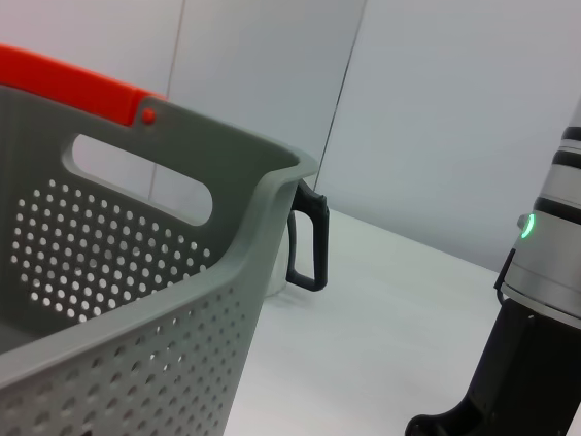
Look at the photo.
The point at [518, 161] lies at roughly 84.4 centimetres from the camera.
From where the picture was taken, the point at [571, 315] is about 28.7 centimetres away.
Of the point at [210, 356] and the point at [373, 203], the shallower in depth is the point at [210, 356].
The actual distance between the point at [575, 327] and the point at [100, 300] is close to 27.8 centimetres.
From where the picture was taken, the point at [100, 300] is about 40.4 centimetres away.
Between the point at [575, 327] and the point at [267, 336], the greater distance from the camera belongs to the point at [267, 336].
